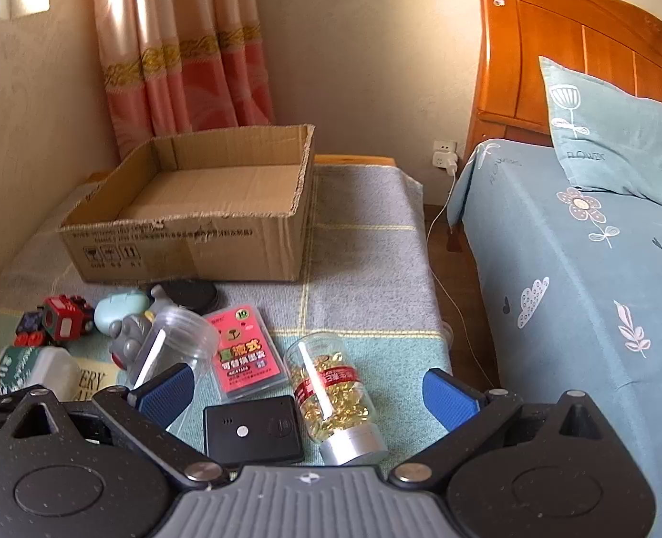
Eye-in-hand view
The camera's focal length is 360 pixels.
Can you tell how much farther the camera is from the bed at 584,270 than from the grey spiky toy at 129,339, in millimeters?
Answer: 291 mm
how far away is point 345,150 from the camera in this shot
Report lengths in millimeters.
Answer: 1223 mm
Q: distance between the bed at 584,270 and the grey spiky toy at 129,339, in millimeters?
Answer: 689 mm
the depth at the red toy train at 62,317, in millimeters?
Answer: 243 mm
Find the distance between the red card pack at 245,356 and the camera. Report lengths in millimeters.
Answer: 264 mm
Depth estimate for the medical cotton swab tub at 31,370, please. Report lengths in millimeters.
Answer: 201 mm
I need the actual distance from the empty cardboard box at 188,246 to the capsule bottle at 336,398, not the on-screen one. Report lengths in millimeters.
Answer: 188 mm
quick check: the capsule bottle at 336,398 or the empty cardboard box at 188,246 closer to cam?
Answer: The capsule bottle
